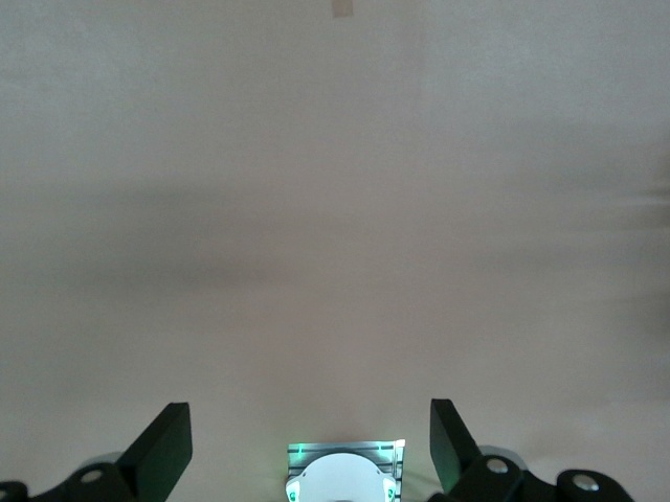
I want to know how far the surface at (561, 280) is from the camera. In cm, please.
It's 58.6 cm away.
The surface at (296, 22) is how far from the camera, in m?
I'd estimate 0.461 m.
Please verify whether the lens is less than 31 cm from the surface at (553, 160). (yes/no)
no
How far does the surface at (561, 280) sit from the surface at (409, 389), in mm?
approx 280 mm
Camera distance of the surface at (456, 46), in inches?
18.7 in from the camera.
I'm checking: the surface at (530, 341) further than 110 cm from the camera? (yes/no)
no
